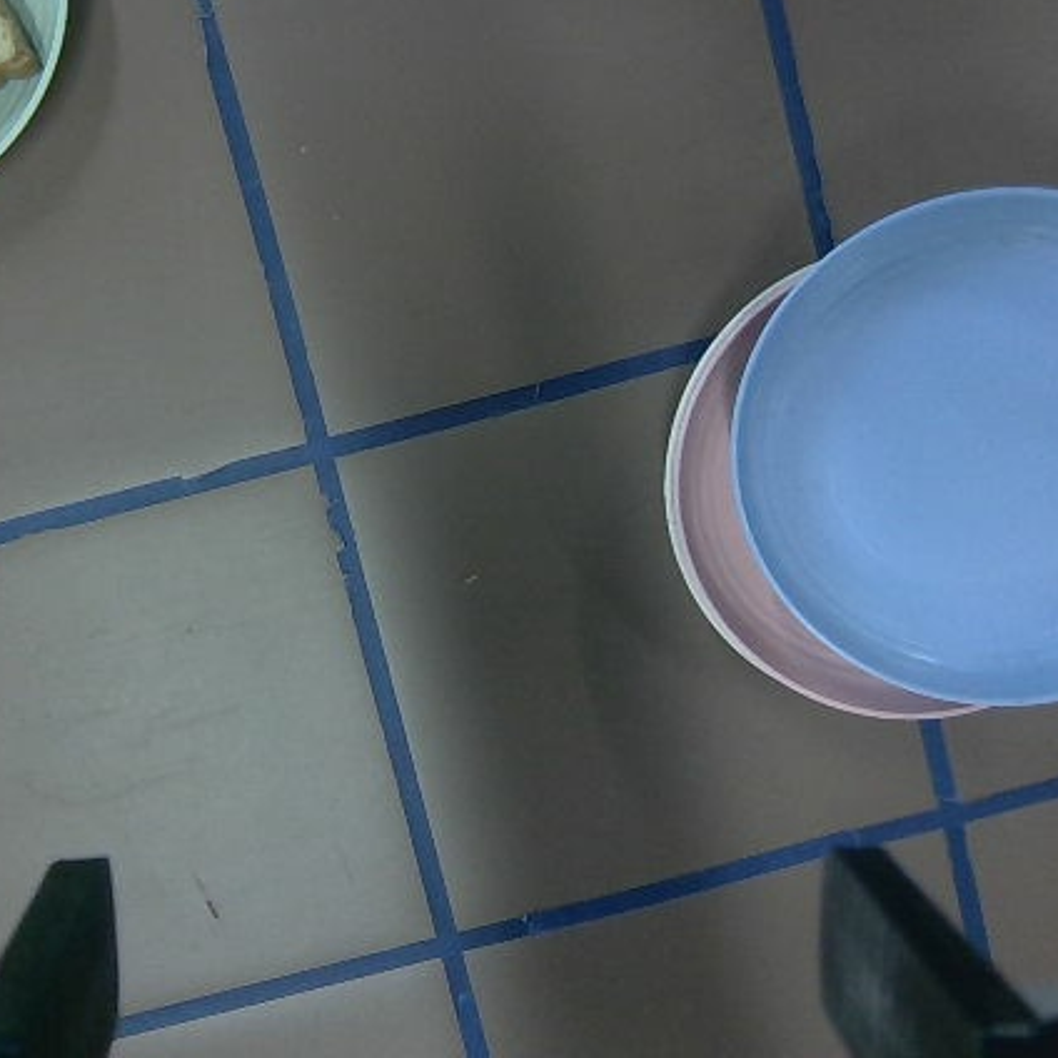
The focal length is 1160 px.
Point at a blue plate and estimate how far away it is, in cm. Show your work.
Location: (949, 407)
Opposite edges: (948, 198), (948, 697)
Size in pixels = 697 − 198 = 499 px
Actual size ≈ 20.8 cm
Distance from the camera = focal length × actual size ÷ size in pixels = 1160 × 20.8 ÷ 499 = 48.4 cm
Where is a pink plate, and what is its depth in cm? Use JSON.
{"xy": [727, 582], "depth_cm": 51.4}
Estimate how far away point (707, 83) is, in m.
0.513
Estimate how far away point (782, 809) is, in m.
0.541
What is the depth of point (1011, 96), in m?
0.515
